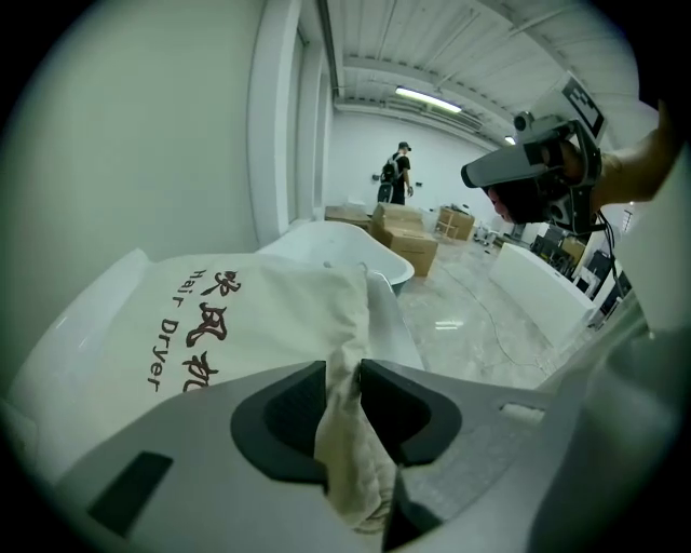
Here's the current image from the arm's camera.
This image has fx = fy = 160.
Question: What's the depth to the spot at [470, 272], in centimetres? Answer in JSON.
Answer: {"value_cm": 220.1}

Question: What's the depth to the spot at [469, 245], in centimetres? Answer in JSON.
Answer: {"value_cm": 330.2}

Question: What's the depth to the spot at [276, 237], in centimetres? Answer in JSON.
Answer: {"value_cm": 105.6}

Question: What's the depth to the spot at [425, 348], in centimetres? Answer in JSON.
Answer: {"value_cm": 113.5}

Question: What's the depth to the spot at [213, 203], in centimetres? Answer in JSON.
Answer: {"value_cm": 57.3}

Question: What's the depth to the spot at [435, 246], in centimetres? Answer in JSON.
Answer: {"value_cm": 166.4}

